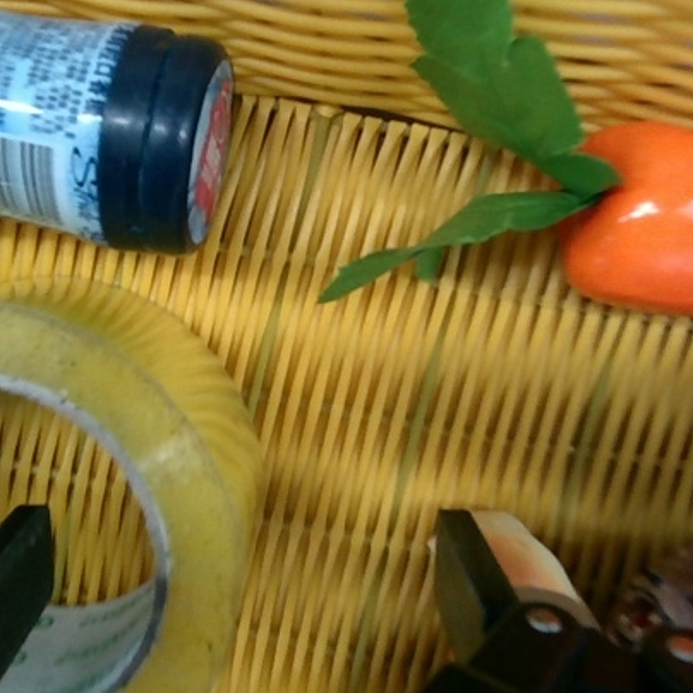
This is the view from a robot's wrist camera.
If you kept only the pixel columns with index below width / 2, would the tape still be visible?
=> yes
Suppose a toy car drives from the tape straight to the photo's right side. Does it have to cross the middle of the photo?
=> yes
